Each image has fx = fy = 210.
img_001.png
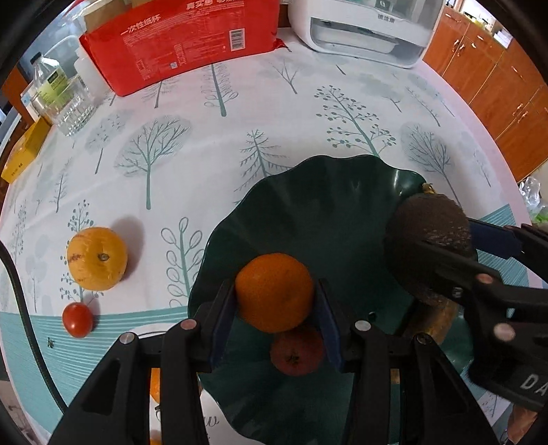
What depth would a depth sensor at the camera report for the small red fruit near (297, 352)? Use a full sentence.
Judging by eye, the small red fruit near (297, 352) is 4.1 inches from the camera.

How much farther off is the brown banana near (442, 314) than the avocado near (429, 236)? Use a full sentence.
The distance from the camera to the brown banana near (442, 314) exceeds that to the avocado near (429, 236) by 0.8 inches.

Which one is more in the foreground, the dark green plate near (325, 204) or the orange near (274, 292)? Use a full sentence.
Measured from the camera, the closer of the dark green plate near (325, 204) and the orange near (274, 292) is the orange.

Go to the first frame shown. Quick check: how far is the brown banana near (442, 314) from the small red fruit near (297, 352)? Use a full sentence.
Taking depth into account, the brown banana near (442, 314) and the small red fruit near (297, 352) are 4.2 inches apart.

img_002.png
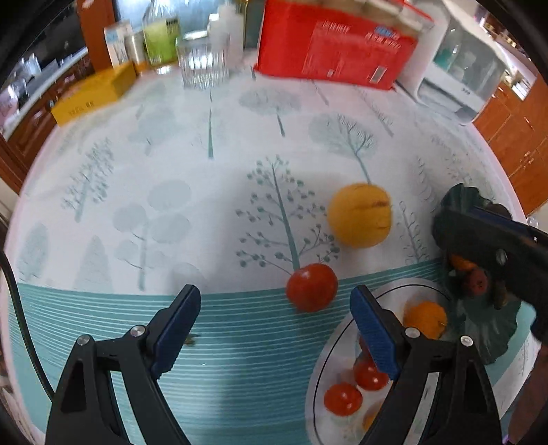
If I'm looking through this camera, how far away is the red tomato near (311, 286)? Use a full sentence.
The range from the camera to the red tomato near (311, 286) is 5.2 inches.

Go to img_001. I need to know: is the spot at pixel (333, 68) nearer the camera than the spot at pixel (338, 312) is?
No

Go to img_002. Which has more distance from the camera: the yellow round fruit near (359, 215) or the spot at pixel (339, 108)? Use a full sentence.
Comparing the yellow round fruit near (359, 215) and the spot at pixel (339, 108), the more distant object is the spot at pixel (339, 108).

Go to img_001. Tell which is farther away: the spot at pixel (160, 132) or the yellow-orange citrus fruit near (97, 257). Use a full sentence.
For the spot at pixel (160, 132) versus the yellow-orange citrus fruit near (97, 257), the deeper object is the spot at pixel (160, 132).

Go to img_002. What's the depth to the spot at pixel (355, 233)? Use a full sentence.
The z-distance from the camera to the spot at pixel (355, 233) is 5.6 inches.

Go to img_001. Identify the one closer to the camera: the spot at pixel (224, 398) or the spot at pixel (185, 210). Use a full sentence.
Depth-wise, of the spot at pixel (224, 398) and the spot at pixel (185, 210), the nearer is the spot at pixel (224, 398).

